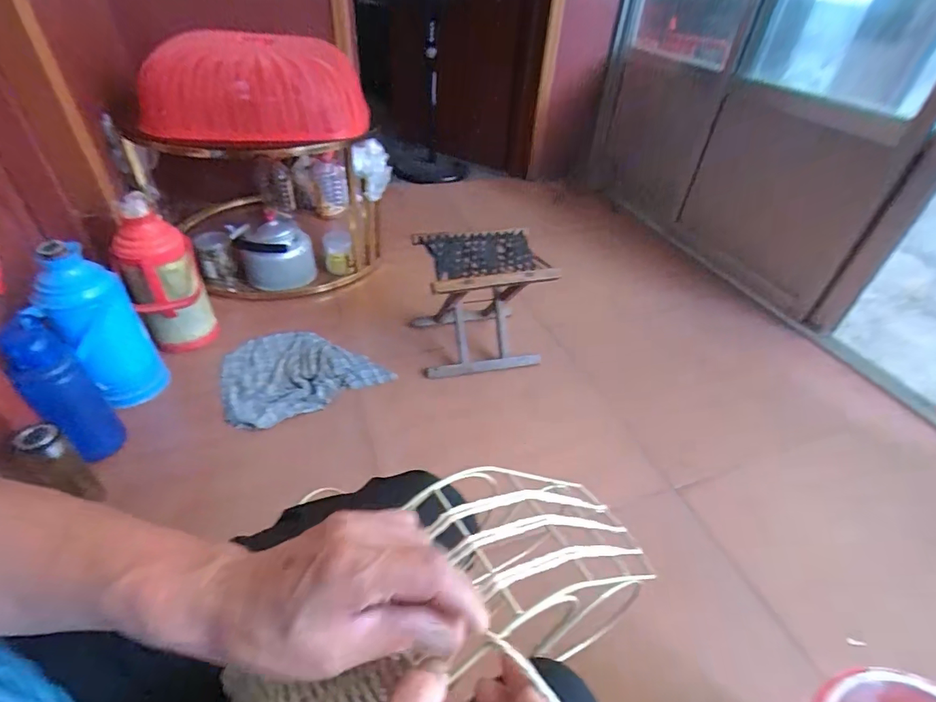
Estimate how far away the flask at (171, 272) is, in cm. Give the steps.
Edges: (130, 192), (186, 351)
Real span ≈ 42.1 cm
Span in pixels = √((186 - 130)² + (351 - 192)²) = 169 px
Focal length ≈ 460 px
Distance = focal length · real span / span in pixels = 460 · 42.1 / 169 = 114.6 cm
